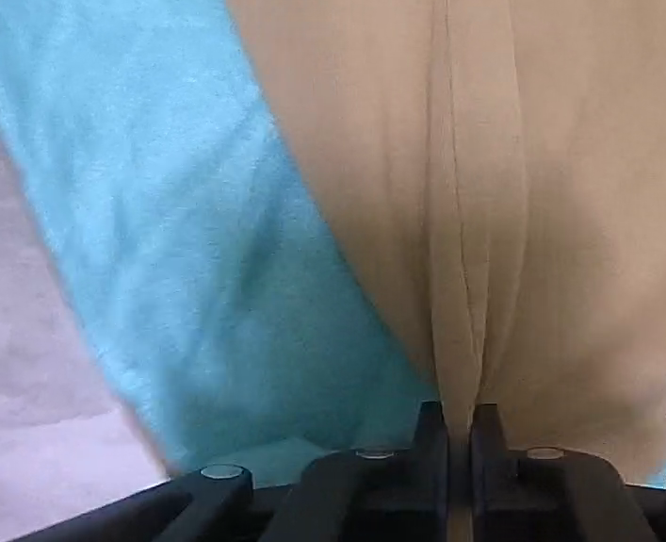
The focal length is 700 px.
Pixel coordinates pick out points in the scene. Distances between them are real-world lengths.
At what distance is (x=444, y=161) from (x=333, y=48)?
1.81 inches

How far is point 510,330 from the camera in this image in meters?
0.175

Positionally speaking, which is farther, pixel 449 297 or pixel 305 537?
pixel 449 297

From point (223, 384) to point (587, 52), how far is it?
0.470 feet

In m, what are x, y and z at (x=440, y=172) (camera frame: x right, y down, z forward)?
(0.028, -0.025, 0.181)

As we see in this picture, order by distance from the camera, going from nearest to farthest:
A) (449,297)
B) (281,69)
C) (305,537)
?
(305,537) < (449,297) < (281,69)

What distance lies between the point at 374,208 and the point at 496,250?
0.118 feet

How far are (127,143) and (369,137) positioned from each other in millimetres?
83

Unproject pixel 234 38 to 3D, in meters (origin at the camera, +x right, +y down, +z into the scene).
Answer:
(-0.034, -0.074, 0.217)

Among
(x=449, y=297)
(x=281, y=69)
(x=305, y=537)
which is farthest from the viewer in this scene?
(x=281, y=69)

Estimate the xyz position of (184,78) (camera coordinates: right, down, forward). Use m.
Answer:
(-0.049, -0.061, 0.218)

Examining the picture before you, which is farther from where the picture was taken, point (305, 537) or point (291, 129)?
point (291, 129)

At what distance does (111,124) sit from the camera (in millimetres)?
221

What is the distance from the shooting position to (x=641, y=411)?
7.04 inches

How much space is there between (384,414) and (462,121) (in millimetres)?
86

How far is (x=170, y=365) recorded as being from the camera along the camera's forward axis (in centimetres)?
21.1

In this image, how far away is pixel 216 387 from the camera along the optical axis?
0.207 meters

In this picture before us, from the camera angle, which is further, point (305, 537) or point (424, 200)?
point (424, 200)

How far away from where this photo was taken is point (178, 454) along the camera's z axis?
207 millimetres

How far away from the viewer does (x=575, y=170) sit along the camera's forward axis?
0.179 m

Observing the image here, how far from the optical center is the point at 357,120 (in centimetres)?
19.0

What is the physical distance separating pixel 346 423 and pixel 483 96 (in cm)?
10.0

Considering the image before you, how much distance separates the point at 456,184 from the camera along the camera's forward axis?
178 mm
